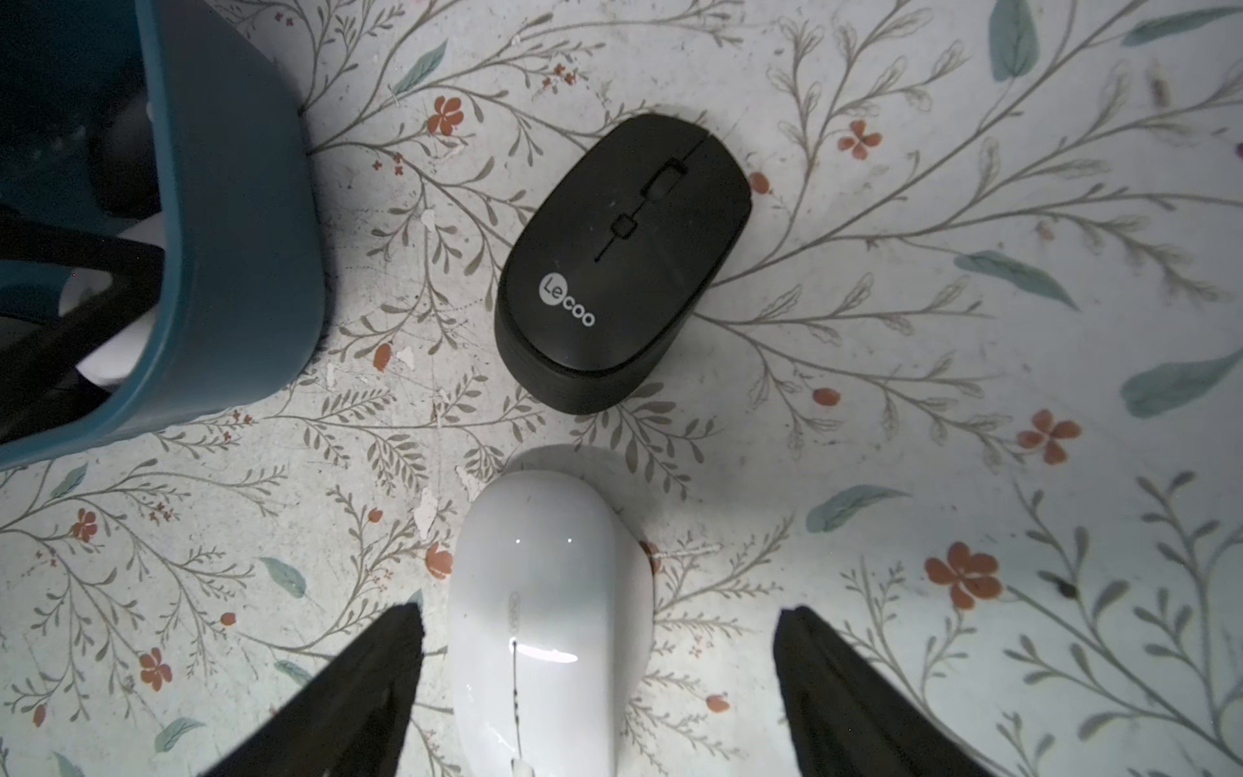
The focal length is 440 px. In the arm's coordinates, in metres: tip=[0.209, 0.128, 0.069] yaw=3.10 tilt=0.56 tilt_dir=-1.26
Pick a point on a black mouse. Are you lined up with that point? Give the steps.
Black mouse: at (623, 247)
Spot straight below the gripper: (639, 548)
Gap right in the picture ≈ -0.002 m
Gap up in the picture ≈ 0.090 m
Picture right, in the arm's axes = (cos(yaw), sin(yaw)) = (cos(3.10), sin(3.10)) = (-0.999, 0.042)
Picture up, in the arm's axes = (-sin(yaw), cos(yaw)) = (-0.042, -0.999)
Move = gap right × picture right + gap up × picture up = -0.002 × (-0.999, 0.042) + 0.090 × (-0.042, -0.999) = (-0.002, -0.090) m
Goal = tip + move = (0.209, 0.128) + (-0.002, -0.090) = (0.207, 0.038) m
Distance to move = √((-0.002)² + (-0.090)²) = 0.090 m
Lined up (within 0.02 m)? 0.090 ≥ 0.02, so no
